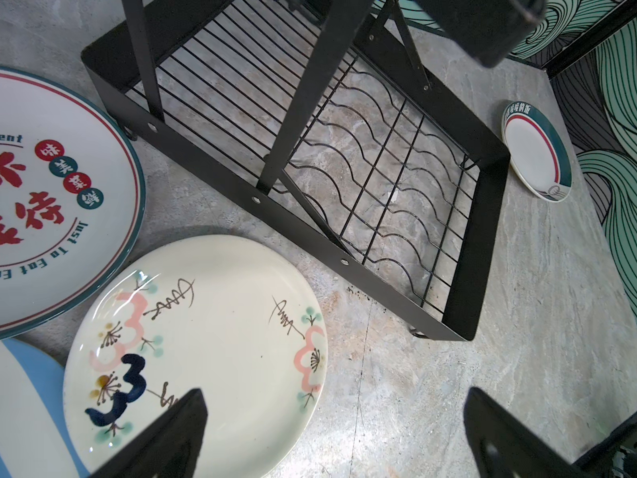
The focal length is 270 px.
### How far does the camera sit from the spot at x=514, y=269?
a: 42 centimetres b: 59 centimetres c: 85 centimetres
a

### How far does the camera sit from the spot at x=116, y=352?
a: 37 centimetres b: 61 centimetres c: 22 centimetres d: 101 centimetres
c

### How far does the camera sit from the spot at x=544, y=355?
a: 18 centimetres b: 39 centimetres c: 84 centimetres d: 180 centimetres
b

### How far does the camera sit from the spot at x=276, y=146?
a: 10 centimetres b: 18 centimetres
b

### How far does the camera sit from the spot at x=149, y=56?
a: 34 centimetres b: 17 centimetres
b

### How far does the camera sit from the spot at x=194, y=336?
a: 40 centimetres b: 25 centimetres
b

